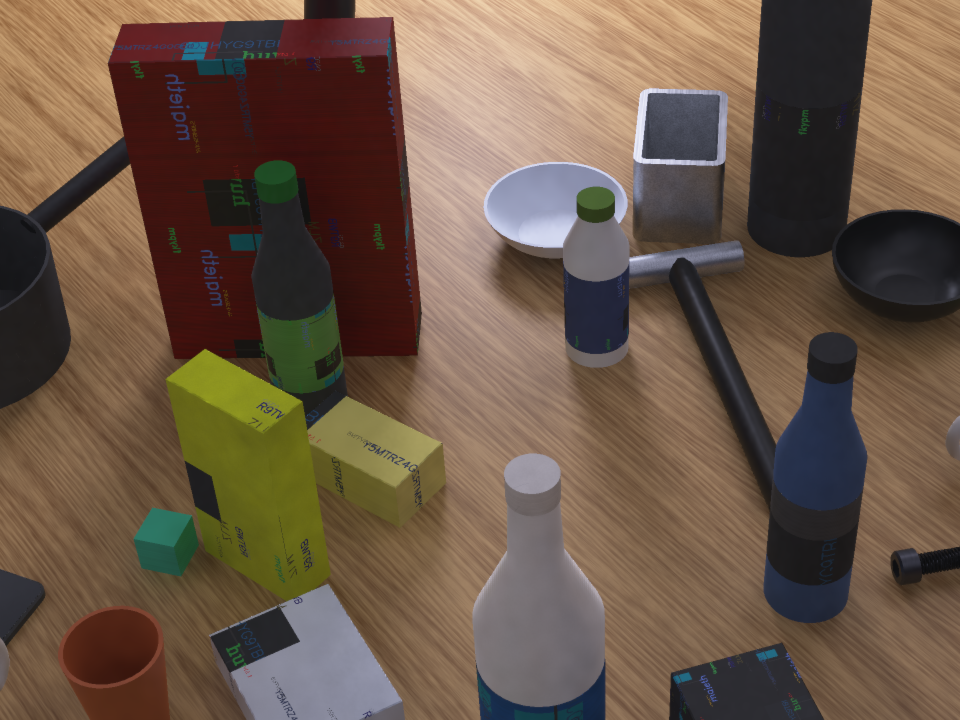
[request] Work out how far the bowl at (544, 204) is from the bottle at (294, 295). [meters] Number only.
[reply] 0.36
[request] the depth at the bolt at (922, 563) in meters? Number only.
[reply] 1.22
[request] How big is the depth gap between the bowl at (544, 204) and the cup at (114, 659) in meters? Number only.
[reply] 0.42
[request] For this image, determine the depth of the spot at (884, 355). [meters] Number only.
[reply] 1.41
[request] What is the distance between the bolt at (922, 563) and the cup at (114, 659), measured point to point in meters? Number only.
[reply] 0.57
